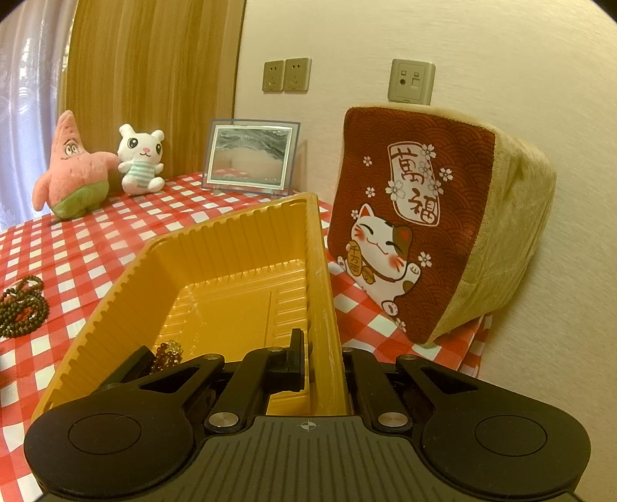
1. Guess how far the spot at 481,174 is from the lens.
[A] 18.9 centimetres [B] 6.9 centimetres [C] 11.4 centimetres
[A] 18.9 centimetres
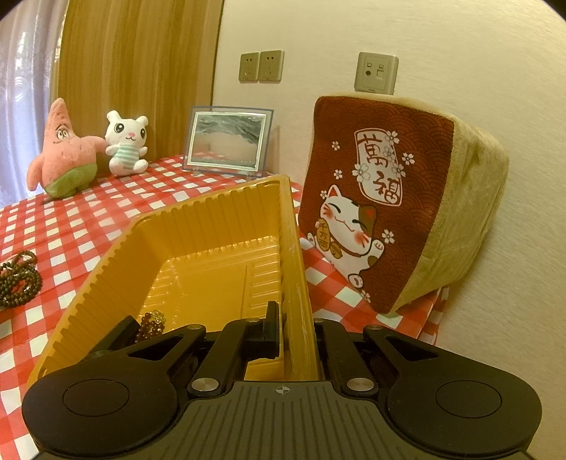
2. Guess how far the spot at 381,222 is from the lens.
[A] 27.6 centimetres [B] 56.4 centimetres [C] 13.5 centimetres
[A] 27.6 centimetres
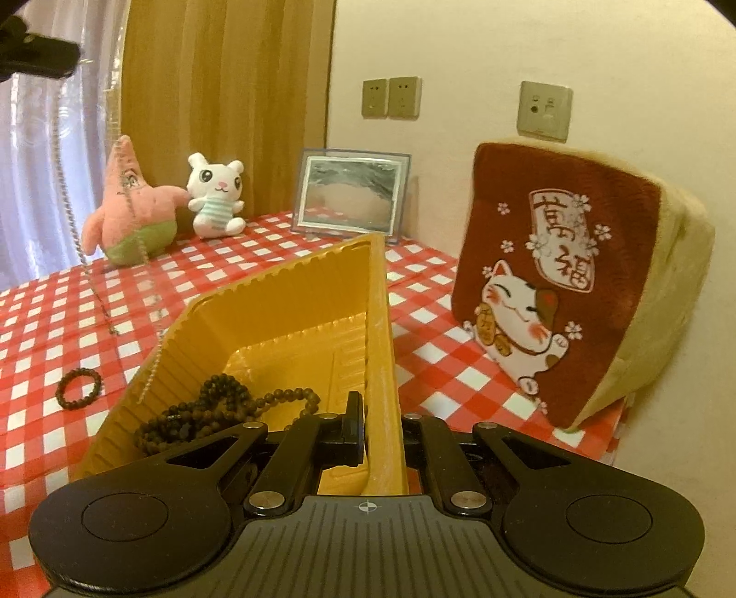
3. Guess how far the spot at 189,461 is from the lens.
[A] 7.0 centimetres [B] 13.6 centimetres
[A] 7.0 centimetres
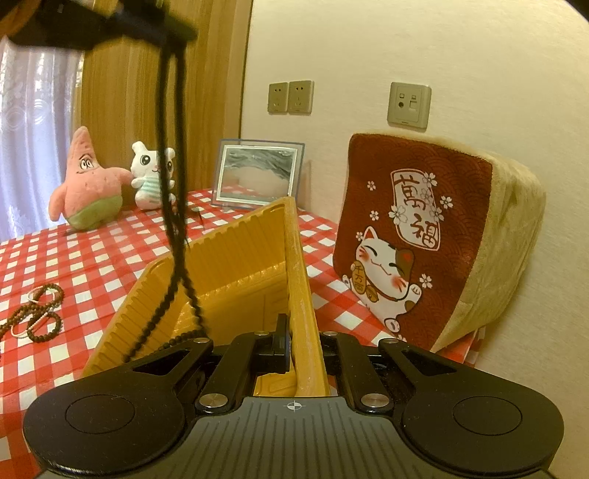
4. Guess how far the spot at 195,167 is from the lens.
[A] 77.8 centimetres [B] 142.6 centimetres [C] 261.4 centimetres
[A] 77.8 centimetres
